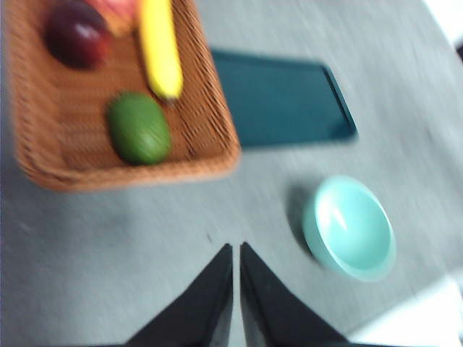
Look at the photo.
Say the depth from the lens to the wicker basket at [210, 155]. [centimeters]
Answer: About 36.3 cm from the camera.
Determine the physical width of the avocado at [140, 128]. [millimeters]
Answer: roughly 55 mm
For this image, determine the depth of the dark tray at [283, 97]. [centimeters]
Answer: 51.2 cm or so.
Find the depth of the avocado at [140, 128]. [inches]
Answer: Maybe 12.0 in.
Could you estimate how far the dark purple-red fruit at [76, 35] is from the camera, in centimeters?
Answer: Roughly 31.8 cm from the viewpoint.
